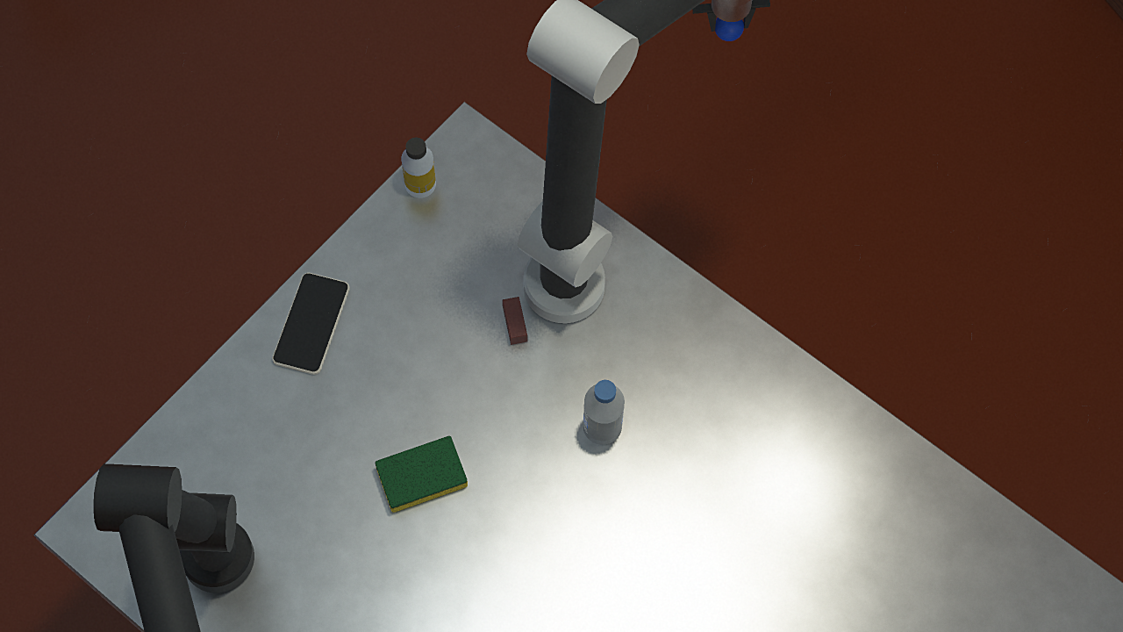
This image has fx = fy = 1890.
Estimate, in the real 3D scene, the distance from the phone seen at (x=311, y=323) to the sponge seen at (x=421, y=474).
Close to 30 cm.
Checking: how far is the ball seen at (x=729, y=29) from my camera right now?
It's about 273 cm away.
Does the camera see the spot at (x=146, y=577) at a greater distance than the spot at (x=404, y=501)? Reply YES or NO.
NO
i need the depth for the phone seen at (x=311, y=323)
Roughly 278 cm from the viewpoint.
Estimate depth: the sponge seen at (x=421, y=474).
I'd say 266 cm.
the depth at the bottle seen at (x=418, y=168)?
I'd estimate 280 cm.
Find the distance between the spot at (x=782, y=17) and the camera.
It's about 383 cm away.
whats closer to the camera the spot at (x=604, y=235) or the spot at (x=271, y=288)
That's the spot at (x=604, y=235).
